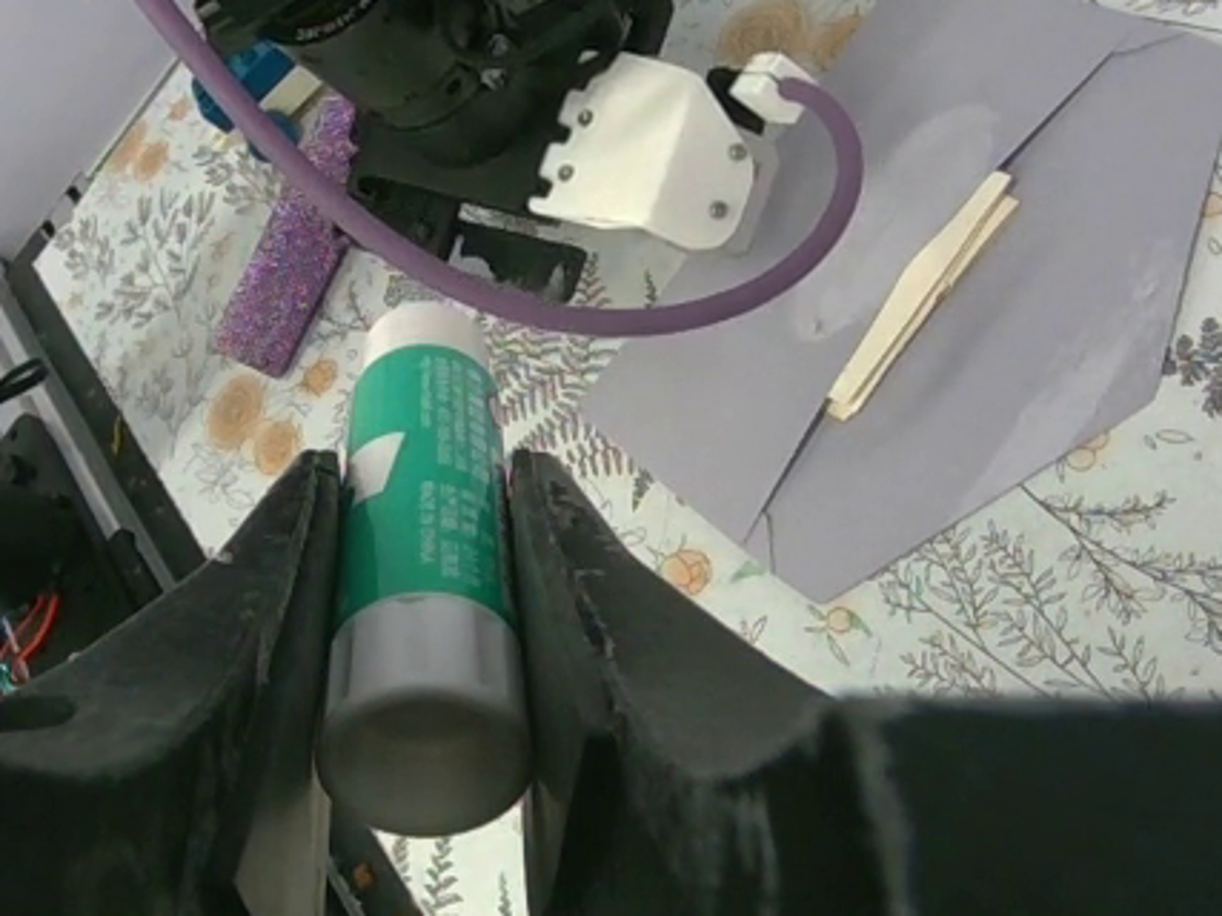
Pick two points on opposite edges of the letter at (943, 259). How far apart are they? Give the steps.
Physical span: about 9.9 cm
Opposite edges: (825, 414), (1008, 176)
Span in the image = sqrt((1008 - 825)^2 + (414 - 176)^2) = 300 px
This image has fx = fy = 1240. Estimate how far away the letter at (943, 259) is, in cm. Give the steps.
Depth = focal length * physical span / span in the image = 1240 * 9.9 / 300 = 40.9 cm
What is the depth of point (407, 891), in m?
0.460
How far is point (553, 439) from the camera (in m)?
0.490
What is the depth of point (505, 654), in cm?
11.4
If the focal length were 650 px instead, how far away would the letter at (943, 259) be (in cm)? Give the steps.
Depth = focal length * physical span / span in the image = 650 * 9.9 / 300 = 21.4 cm
